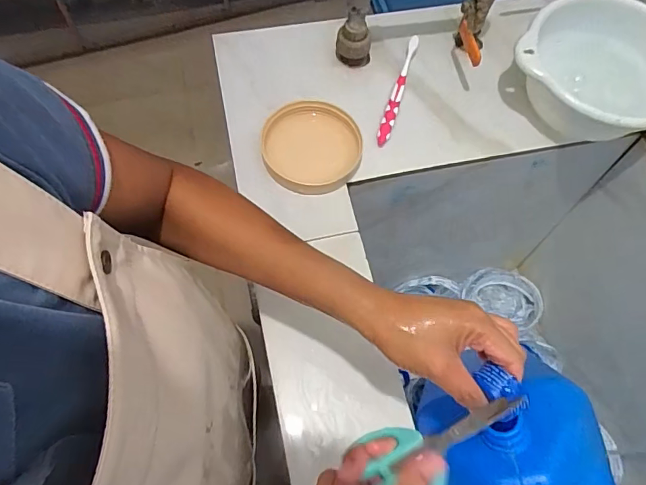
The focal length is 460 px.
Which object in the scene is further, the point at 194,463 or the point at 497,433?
the point at 497,433

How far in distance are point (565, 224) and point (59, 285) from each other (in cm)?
78.1

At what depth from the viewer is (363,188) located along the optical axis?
0.58m

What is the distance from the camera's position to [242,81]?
0.66 meters

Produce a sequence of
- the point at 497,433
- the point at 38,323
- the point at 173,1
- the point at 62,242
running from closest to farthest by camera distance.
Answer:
the point at 38,323 < the point at 62,242 < the point at 497,433 < the point at 173,1

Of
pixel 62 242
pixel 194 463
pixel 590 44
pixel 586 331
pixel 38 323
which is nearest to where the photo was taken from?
pixel 38 323

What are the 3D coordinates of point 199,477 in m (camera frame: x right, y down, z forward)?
(-0.078, 0.148, 0.292)

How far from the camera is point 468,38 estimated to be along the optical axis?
593 mm

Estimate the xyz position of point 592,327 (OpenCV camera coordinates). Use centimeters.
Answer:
(44.7, 14.1, 76.8)

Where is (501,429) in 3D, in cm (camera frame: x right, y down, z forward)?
(14.6, 15.3, 37.8)

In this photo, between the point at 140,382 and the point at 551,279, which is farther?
the point at 551,279

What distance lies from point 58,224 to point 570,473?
410 mm

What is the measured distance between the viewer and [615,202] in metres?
0.68

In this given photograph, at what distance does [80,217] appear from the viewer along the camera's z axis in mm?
232

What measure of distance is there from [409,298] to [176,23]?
1771 millimetres

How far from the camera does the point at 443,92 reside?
622mm

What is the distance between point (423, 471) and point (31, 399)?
202 mm

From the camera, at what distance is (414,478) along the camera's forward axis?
10.35 inches

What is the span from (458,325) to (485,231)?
0.65 metres

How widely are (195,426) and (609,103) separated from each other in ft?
1.96

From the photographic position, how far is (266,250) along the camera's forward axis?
35.8 cm

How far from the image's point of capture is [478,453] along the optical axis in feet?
1.29

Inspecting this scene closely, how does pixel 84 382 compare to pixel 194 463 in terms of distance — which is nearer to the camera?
pixel 84 382
